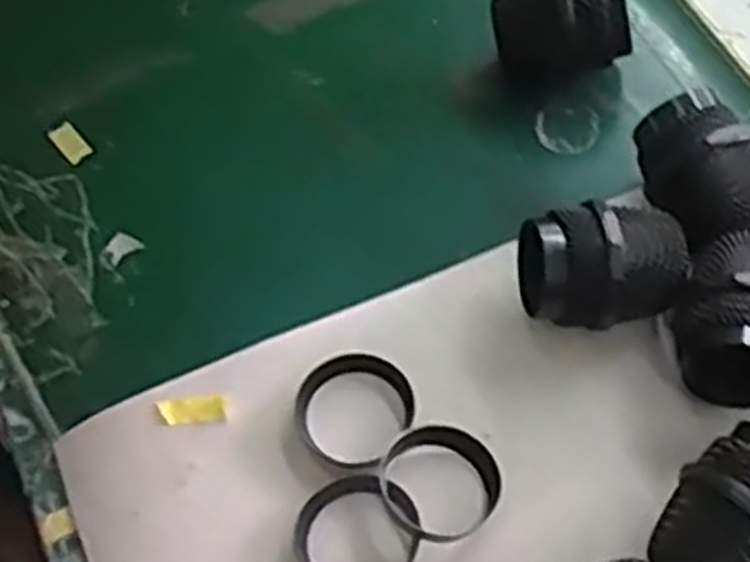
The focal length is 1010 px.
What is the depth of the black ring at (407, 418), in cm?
38.0
